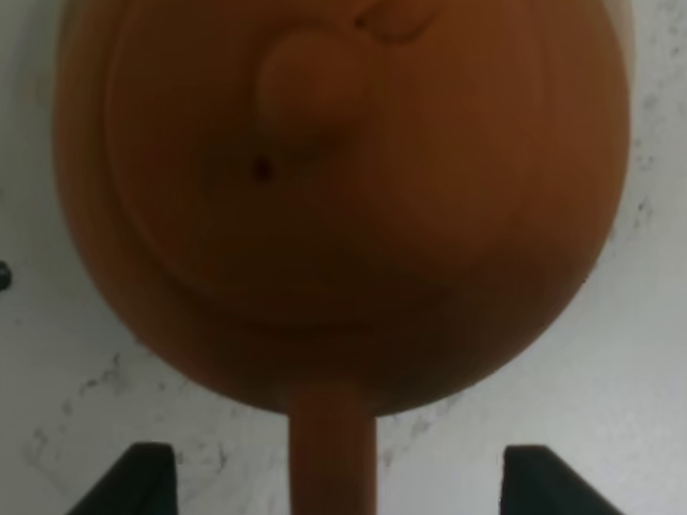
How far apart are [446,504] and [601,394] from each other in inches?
1.59

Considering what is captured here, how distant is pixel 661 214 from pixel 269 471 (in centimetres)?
9.8

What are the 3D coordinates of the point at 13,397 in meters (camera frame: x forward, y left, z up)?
(0.192, 0.073, -0.031)

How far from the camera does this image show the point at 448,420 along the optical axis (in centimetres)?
19.0

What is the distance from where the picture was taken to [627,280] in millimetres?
184

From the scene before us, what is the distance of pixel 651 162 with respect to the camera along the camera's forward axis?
0.182 m

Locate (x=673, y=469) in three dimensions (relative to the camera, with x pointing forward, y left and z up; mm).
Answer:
(186, -68, -44)

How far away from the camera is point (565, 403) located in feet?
0.613

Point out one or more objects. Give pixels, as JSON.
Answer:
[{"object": "squat terracotta clay teapot", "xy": [342, 156]}]

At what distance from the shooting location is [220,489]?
0.626 feet

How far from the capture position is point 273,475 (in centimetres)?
19.0

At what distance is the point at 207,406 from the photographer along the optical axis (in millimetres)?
189

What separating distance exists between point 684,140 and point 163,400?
121 mm

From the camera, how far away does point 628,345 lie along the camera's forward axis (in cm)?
18.5
